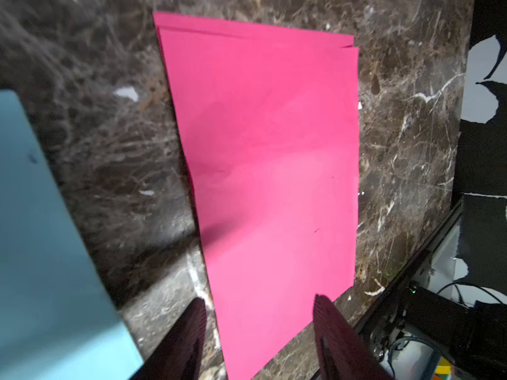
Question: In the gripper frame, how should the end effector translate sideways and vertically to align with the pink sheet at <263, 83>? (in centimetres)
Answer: 0.4 centimetres right and 8.1 centimetres up.

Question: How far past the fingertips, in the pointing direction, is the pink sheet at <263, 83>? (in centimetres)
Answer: 7.6 centimetres forward.

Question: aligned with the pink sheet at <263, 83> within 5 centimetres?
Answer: no

